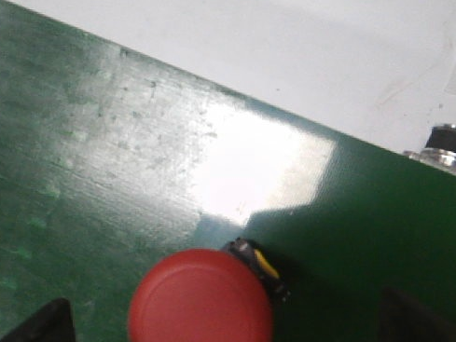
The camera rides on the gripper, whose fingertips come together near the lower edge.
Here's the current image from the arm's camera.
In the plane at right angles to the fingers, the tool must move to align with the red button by 0.8 cm to the left and 0.4 cm up.
